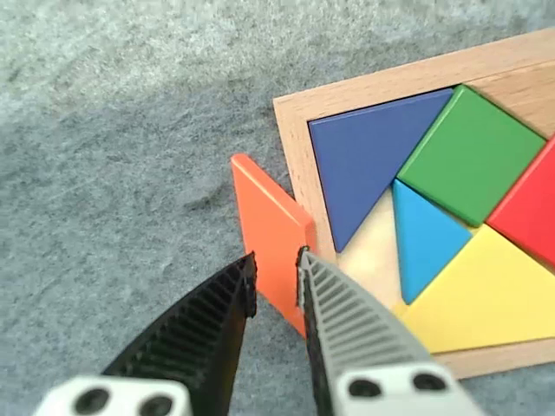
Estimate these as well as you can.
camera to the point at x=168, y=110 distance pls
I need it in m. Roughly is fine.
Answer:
0.13
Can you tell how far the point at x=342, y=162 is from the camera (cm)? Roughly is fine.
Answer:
13
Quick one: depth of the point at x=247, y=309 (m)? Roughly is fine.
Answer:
0.12
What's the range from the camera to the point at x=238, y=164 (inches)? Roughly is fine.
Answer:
5
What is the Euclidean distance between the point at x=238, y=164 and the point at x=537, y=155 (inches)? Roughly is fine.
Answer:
4
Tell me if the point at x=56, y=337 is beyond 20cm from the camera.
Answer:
no
